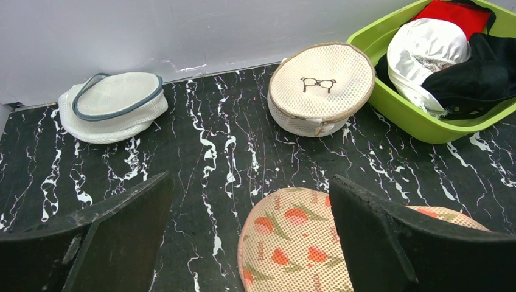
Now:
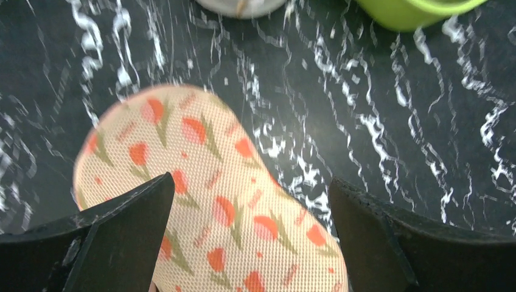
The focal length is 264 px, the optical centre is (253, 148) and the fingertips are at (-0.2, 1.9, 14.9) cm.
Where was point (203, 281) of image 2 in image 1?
out of view
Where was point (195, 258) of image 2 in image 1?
out of view
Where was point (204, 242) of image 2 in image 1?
out of view
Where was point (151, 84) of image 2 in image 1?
[249, 182]
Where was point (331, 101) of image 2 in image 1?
[388, 195]
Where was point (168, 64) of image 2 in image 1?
[262, 168]
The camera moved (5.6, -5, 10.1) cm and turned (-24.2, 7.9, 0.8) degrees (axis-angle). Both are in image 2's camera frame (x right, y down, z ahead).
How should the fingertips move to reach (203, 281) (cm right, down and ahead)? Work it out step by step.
Match in image 1: out of view, so can't triangulate
Depth ≈ 23.8 cm
Right of the camera = (x - centre x) * depth / focal length = (203 - 253) * 23.8 / 264 = -4.5 cm
Down from the camera = (y - centre y) * depth / focal length = (281 - 148) * 23.8 / 264 = 12.0 cm
Offset = (right, down, depth) - fingertips = (-4.5, 12.0, 23.8) - (-0.2, 1.9, 14.9) = (-4.3, 10.1, 8.9) cm
Between the fingers? no
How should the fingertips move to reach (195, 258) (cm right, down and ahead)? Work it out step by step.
Match in image 1: out of view, so can't triangulate
Depth ≈ 23.9 cm
Right of the camera = (x - centre x) * depth / focal length = (195 - 253) * 23.9 / 264 = -5.3 cm
Down from the camera = (y - centre y) * depth / focal length = (258 - 148) * 23.9 / 264 = 10.0 cm
Offset = (right, down, depth) - fingertips = (-5.3, 10.0, 23.9) - (-0.2, 1.9, 14.9) = (-5.1, 8.1, 9.0) cm
Between the fingers? no
